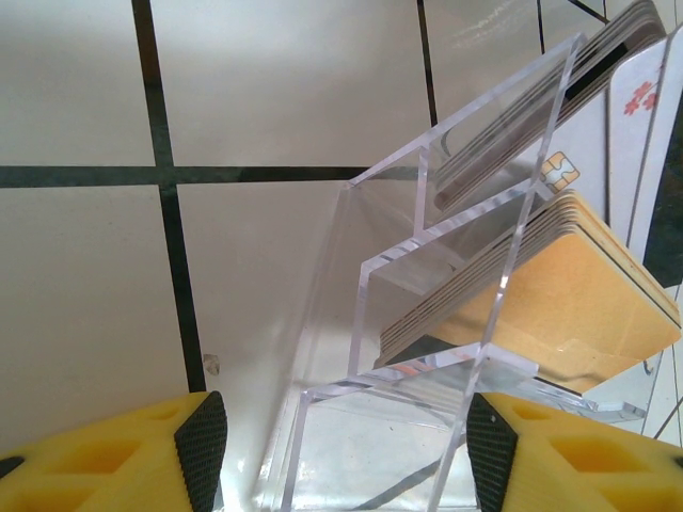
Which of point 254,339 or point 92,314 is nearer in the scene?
point 92,314

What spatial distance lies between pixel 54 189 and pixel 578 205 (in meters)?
0.10

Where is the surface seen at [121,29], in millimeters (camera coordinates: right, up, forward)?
(-46, 48, 88)

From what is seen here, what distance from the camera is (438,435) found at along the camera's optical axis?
0.15 meters

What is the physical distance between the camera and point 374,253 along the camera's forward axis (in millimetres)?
133

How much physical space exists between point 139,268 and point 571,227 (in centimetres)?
9.0

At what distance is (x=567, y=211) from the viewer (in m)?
0.09

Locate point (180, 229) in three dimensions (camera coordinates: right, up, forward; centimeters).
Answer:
(-3.6, 0.6, 9.5)

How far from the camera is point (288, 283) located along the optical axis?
0.370 ft

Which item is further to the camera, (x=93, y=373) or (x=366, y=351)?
(x=366, y=351)

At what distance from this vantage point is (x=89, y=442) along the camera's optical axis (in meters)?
0.07

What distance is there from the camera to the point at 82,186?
83mm

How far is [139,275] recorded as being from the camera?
0.09m

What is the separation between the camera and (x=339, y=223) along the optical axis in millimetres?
125

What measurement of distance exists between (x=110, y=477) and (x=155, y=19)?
0.09m

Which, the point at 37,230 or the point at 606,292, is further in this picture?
the point at 606,292

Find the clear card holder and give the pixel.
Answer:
(368, 319)

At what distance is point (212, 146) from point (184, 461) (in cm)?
6.8
